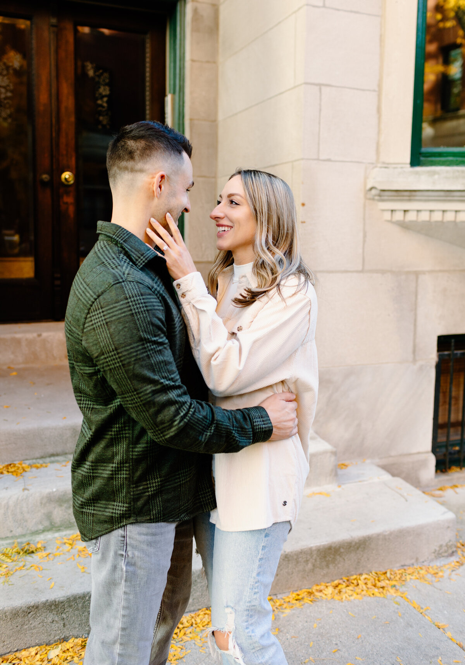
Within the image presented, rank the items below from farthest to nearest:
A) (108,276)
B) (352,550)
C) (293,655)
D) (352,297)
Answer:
(352,297) > (352,550) > (293,655) > (108,276)

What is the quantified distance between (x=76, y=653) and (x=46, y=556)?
0.51 meters

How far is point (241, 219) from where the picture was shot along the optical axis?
2.11 m

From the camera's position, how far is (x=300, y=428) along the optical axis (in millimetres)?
2041

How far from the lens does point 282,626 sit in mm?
2852

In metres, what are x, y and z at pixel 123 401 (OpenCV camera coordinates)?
(-0.30, 0.19, 1.56)

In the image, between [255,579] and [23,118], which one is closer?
[255,579]

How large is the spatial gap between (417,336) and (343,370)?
670mm

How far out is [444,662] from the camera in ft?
8.61

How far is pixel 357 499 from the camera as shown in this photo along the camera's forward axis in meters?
3.69

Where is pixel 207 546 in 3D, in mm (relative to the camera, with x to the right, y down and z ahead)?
(-89, 774, 2068)

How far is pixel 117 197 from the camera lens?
70.8 inches

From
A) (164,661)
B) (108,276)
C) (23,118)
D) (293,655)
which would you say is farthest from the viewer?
(23,118)

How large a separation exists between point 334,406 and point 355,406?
187 mm

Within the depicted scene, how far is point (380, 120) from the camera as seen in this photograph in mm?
3967

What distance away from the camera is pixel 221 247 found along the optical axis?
217 cm

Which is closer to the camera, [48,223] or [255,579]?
[255,579]

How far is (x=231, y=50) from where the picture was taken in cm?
470

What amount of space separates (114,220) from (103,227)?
0.05 m

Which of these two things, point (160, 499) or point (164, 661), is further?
point (164, 661)

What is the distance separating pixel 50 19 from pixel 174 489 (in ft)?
15.5

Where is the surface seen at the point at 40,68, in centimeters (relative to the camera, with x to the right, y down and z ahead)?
(-169, -233, 503)

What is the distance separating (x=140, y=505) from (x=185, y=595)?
2.25ft
